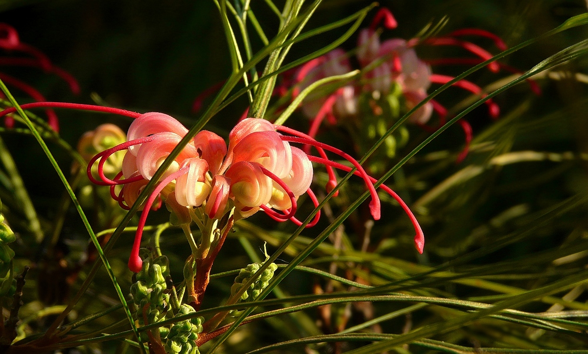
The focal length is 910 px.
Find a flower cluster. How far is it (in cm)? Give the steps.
Pixel: (221, 173)
Opposite edges: (89, 166), (407, 206)
Apparent size = √((407 - 89)² + (206 - 166)²) = 321 px
True size ≈ 7.1 cm
Depth = focal length × true size / apparent size = 910 × 7.1 / 321 = 20.1 cm
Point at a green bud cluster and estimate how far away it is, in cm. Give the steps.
Pixel: (150, 289)
Opposite edges: (147, 341), (150, 253)
Apparent size = √((150 - 147)² + (341 - 253)²) = 88 px
True size ≈ 1.9 cm
Depth = focal length × true size / apparent size = 910 × 1.9 / 88 = 19.6 cm
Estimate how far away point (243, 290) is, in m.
0.201
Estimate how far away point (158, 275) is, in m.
0.193
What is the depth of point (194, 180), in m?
0.196
